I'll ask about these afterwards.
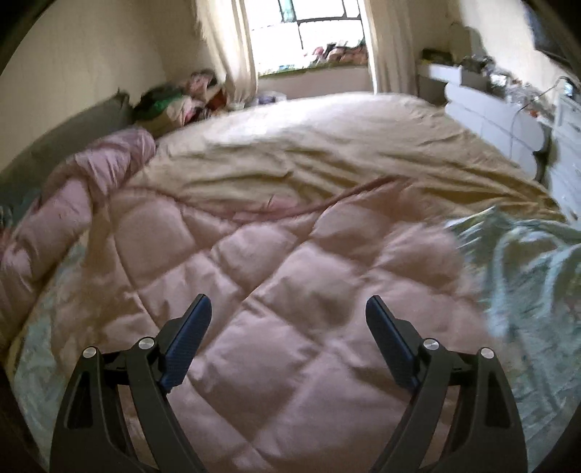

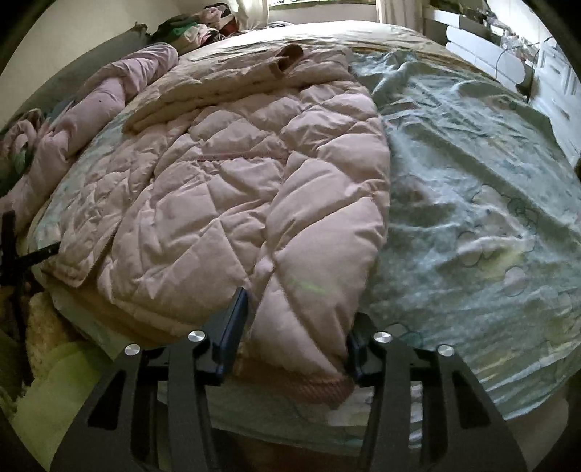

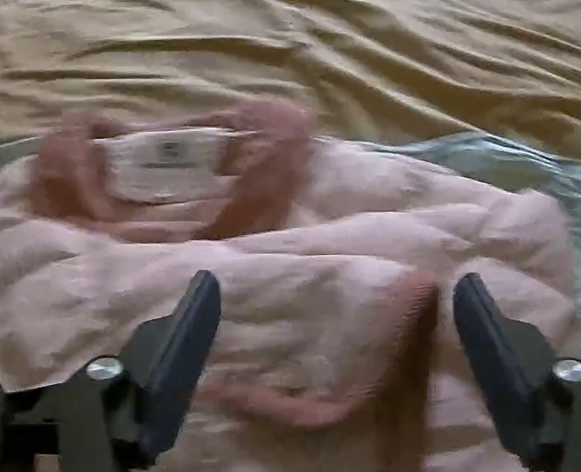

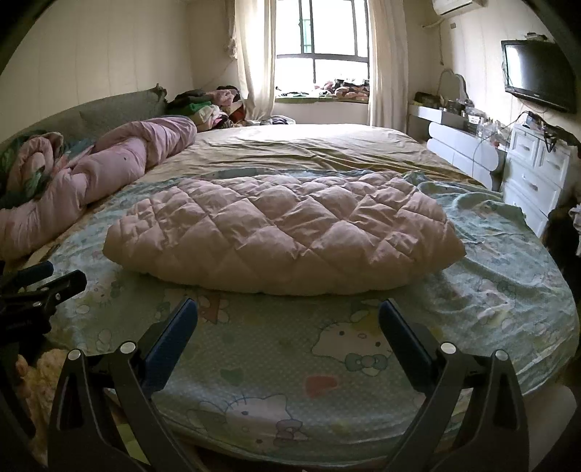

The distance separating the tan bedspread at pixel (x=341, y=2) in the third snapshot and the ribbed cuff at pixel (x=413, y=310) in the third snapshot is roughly 45.3 cm.
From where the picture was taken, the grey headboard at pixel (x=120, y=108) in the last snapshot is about 123.1 cm away.
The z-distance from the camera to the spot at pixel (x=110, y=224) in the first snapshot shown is 54.3 cm.
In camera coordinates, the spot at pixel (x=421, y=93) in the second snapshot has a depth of 26.1 cm.
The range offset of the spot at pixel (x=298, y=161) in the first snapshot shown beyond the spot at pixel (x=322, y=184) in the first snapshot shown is 9.4 cm.
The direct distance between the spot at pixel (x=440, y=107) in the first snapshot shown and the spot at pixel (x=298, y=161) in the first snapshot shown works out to 214.0 cm.
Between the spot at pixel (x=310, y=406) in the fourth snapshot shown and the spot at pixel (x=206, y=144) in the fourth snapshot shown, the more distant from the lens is the spot at pixel (x=206, y=144) in the fourth snapshot shown.
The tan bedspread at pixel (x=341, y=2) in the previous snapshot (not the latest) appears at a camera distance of 50.6 cm.
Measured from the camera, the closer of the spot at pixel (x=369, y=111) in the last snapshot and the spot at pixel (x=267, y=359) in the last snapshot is the spot at pixel (x=267, y=359) in the last snapshot.
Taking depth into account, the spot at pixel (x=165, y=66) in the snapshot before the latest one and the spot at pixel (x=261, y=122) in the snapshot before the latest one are 22.3 cm apart.
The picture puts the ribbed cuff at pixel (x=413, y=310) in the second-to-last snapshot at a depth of 19.1 cm.
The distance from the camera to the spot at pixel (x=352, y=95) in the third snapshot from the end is 22.6 cm.
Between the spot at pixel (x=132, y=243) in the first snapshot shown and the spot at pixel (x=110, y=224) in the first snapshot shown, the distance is 27.4 cm.
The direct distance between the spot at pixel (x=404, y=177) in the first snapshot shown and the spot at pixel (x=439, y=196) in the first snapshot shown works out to 8.3 cm.
